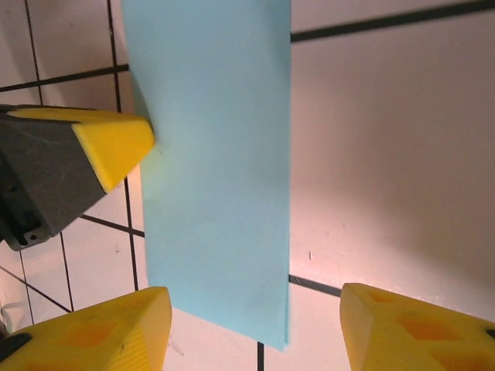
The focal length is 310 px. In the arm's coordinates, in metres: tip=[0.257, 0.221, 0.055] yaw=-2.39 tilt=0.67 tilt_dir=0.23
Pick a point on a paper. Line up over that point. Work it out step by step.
Paper: pixel (210, 61)
Spot straight below the gripper: (312, 256)
Gap right in the picture ≈ -0.047 m
Gap up in the picture ≈ 0.085 m
Picture right, in the arm's axes = (cos(yaw), sin(yaw)) = (cos(-2.39), sin(-2.39)) = (-0.731, -0.683)
Picture up, in the arm's axes = (-sin(yaw), cos(yaw)) = (0.683, -0.731)
Move = gap right · picture right + gap up · picture up = -0.047 · (-0.731, -0.683) + 0.085 · (0.683, -0.731) = (0.092, -0.030) m
Goal = tip + move = (0.257, 0.221) + (0.092, -0.030) = (0.349, 0.191) m
Distance to move = √(0.092² + (-0.030)²) = 0.097 m
Lined up to begin with (within 0.02 m)? 0.097 ≥ 0.02, so no
